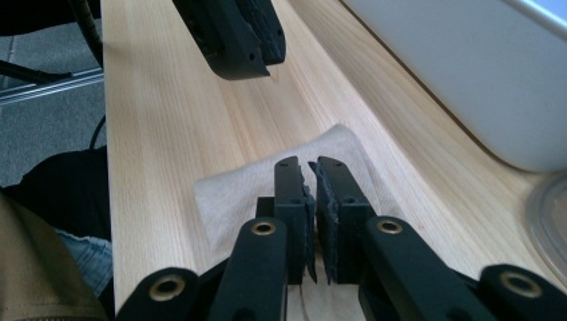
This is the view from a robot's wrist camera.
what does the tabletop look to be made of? light wood or wood laminate
Depth reading at the spot at (234, 194) in centimetres? No need to be exact. 16cm.
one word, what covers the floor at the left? Carpet
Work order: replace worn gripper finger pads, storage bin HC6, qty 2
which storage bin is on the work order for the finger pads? The finger pads are in storage bin HC6.
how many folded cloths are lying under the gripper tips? just one
Estimate the camera's range to the surface at (459, 211). Give it in centimetres. No need to be exact. 16cm.
Compute the norm of the vector from the surface at (39, 190) to the spot at (234, 194). Give it in centimetres. No need to be exact. 23cm.
